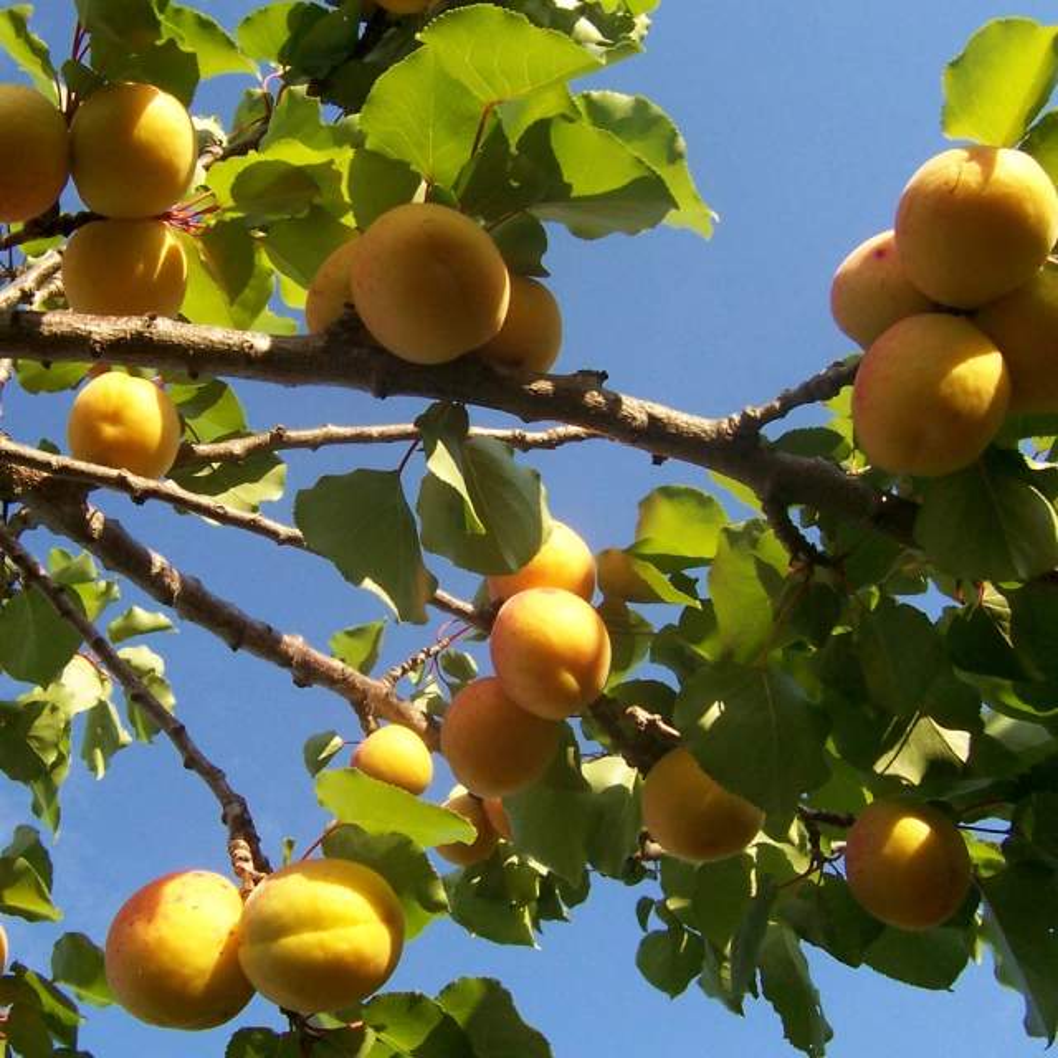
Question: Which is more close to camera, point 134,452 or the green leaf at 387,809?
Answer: The green leaf at 387,809, I think.

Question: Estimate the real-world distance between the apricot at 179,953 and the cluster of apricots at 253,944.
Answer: Just about 2.5 centimetres.

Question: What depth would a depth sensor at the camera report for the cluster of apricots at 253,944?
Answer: Maybe 42.5 centimetres.

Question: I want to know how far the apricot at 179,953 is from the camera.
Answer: It's 43.2 centimetres away.

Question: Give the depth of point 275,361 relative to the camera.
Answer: The depth is 44.1 centimetres.

